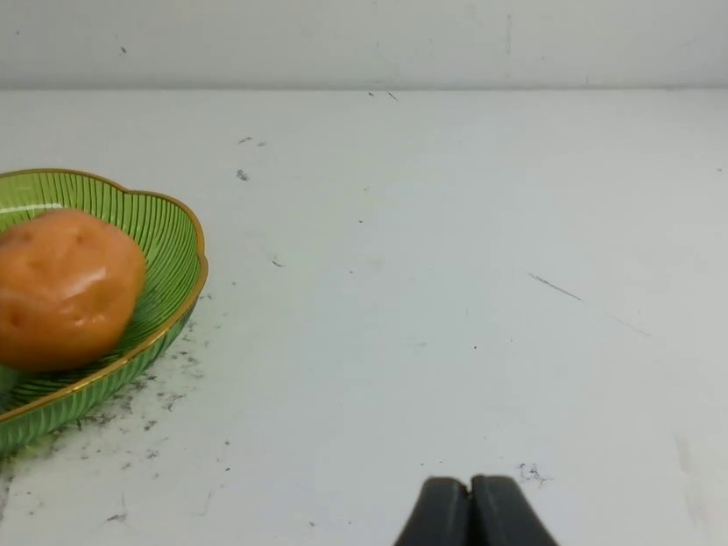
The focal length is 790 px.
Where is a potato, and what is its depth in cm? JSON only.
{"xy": [50, 287], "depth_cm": 34.7}
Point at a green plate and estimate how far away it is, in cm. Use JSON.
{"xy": [155, 220], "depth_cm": 44.0}
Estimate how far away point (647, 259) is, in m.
0.486
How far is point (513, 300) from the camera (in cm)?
44.4
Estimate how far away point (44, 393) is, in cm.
36.5
